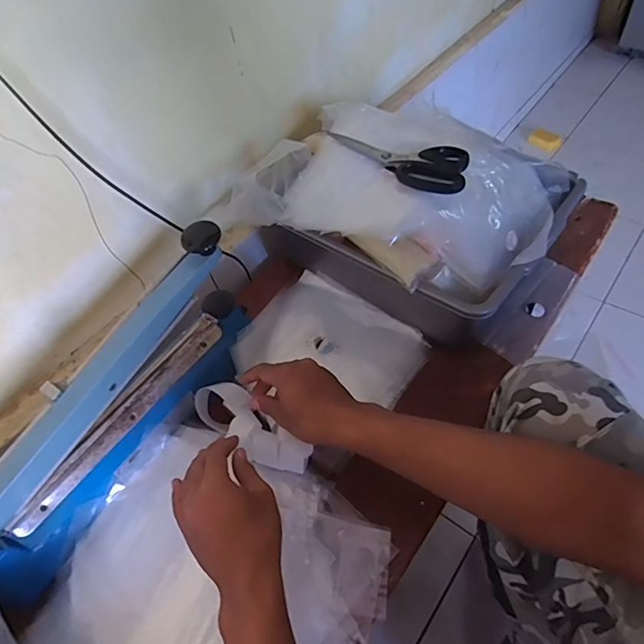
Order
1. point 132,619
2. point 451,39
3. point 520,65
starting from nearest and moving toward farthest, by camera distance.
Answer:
point 132,619
point 451,39
point 520,65

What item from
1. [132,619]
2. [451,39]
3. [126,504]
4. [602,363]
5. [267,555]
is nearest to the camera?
[267,555]

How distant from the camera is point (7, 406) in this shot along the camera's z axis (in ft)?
1.92

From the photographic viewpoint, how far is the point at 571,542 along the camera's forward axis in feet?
1.16

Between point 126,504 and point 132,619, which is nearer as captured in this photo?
point 132,619

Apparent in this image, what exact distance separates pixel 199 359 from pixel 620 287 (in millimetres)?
920

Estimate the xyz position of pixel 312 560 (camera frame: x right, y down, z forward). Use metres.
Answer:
(-0.010, 0.248, 0.478)

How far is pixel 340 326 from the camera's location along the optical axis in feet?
2.17

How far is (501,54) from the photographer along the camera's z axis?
1.18 meters

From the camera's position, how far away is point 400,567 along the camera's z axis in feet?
1.57

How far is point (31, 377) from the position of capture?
591 millimetres

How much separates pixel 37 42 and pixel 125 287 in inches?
11.91

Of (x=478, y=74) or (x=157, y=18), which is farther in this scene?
(x=478, y=74)

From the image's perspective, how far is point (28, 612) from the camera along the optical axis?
1.552 ft

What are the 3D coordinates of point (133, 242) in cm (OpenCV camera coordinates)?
(-26.2, -11.0, 64.0)

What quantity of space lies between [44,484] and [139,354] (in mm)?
159

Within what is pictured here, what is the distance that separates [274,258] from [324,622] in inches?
19.63

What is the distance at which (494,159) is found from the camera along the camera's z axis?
0.62 meters

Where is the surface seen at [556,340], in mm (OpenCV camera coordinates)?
(491, 39, 960)

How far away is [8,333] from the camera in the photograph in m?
0.56

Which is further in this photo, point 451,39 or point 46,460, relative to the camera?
point 451,39

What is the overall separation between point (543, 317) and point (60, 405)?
613 mm

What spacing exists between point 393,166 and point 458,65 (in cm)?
73.7
